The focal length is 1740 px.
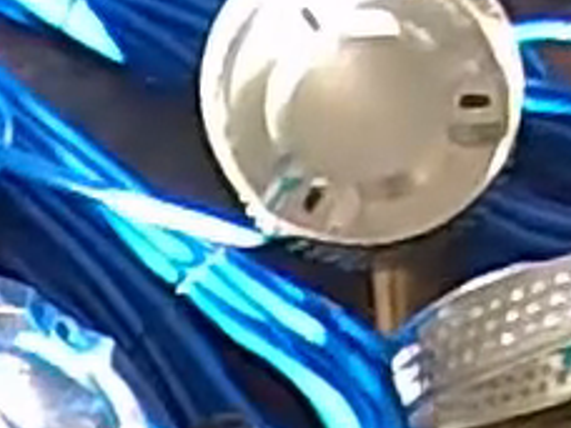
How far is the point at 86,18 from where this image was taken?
0.684m

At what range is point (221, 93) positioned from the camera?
2.031ft

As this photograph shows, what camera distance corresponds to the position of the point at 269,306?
1.982 feet

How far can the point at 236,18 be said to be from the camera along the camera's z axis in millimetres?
618

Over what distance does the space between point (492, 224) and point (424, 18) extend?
0.260ft

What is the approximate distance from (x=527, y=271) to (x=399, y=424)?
3.30 inches

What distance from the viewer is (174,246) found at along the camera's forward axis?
2.008 ft

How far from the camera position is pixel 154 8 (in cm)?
70.1

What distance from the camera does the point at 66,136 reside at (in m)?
0.631

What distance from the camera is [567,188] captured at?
643 millimetres

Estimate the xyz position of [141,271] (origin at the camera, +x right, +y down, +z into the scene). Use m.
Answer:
(-0.051, 0.020, 0.609)

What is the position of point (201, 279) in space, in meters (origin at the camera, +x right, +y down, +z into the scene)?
(-0.029, 0.023, 0.606)

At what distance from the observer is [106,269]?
613mm

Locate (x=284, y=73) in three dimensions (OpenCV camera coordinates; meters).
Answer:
(0.000, -0.050, 0.624)
